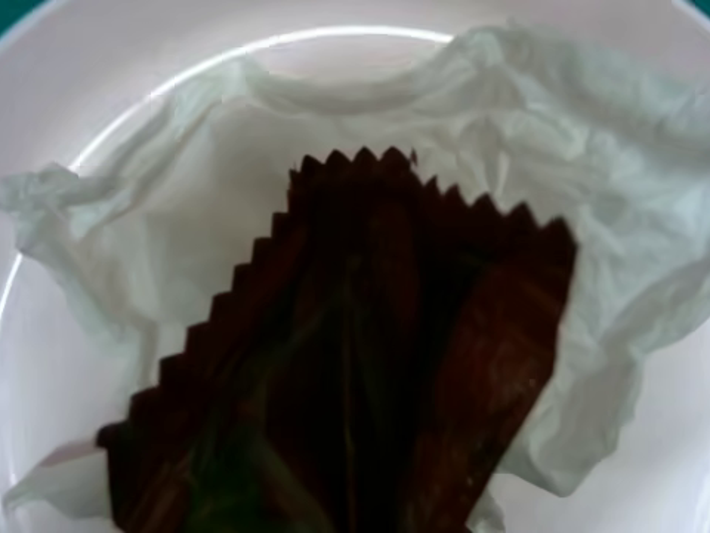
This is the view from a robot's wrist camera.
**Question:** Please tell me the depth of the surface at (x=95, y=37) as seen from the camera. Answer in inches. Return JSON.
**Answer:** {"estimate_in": 3.6}

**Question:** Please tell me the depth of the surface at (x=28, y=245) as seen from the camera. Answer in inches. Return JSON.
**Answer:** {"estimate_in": 3.9}

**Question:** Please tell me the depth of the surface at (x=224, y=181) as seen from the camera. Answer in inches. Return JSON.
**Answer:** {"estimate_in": 4.0}

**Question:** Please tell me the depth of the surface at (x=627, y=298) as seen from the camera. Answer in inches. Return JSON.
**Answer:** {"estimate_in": 4.0}

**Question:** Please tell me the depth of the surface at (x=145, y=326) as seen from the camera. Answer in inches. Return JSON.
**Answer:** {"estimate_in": 4.0}

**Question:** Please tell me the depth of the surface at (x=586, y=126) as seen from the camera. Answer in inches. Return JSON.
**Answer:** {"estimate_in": 4.0}

